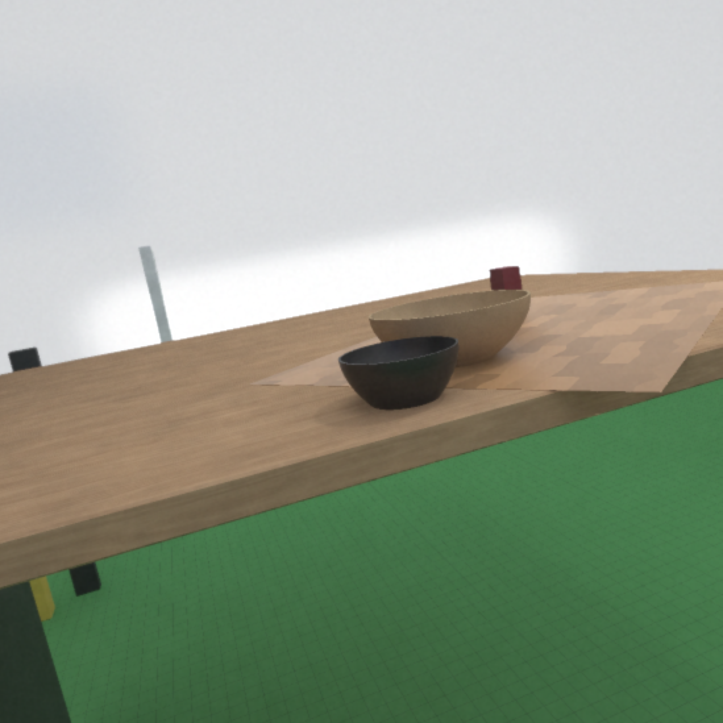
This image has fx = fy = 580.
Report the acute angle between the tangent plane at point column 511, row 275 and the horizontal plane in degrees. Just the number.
90

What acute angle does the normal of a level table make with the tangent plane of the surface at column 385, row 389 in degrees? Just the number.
26

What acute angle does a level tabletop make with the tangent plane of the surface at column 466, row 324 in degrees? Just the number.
73

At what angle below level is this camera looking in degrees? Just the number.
11

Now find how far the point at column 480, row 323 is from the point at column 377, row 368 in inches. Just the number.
5

